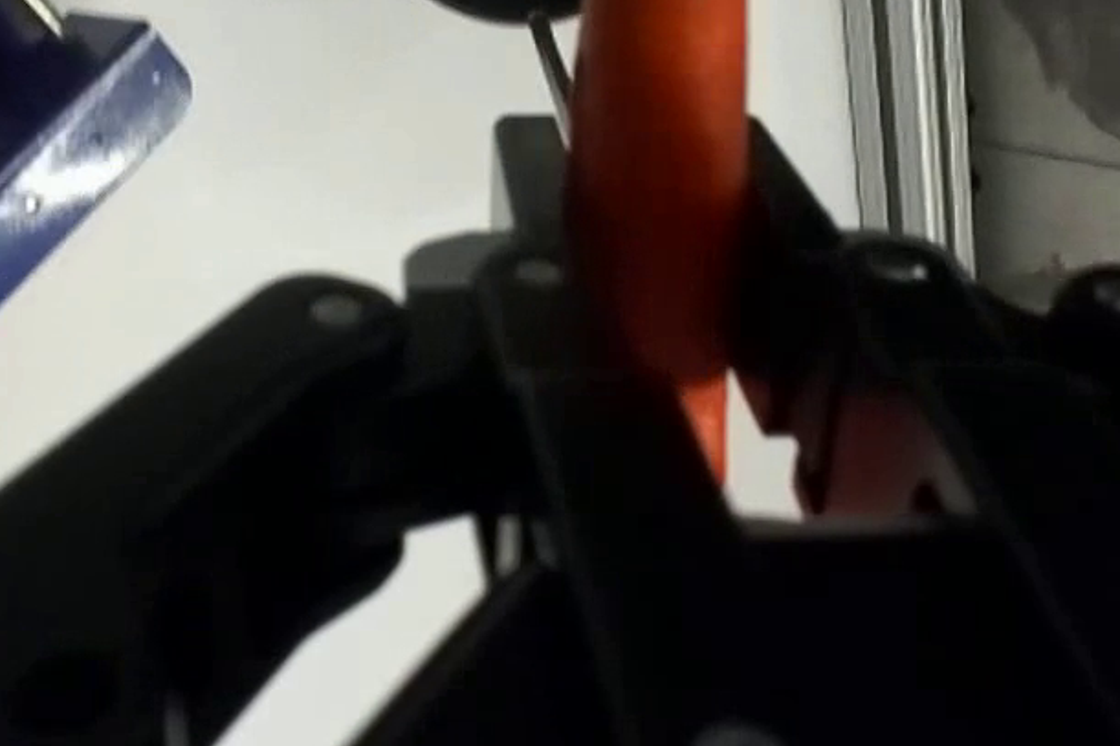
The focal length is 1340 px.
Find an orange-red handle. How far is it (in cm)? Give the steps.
Pixel: (658, 178)
Edge pixels: (572, 142), (747, 152)
Span in the image = sqrt((747 - 572)**2 + (152 - 142)**2) = 175 px
Physical span ~ 1.9 cm
Depth = focal length * physical span / span in the image = 1340 * 1.9 / 175 = 14.5 cm
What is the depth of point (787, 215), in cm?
14.0
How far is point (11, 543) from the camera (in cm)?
9.0
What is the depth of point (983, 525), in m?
0.090
